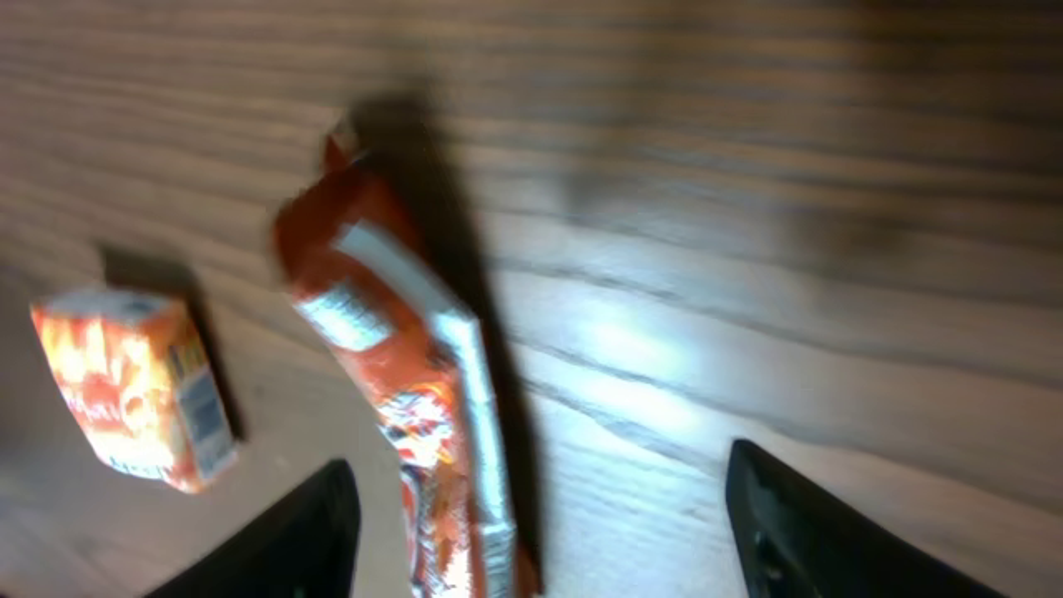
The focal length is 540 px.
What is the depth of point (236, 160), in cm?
15.6
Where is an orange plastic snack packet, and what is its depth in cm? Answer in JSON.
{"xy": [120, 338], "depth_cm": 17.7}
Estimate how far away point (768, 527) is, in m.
0.08
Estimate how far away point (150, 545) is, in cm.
30.9
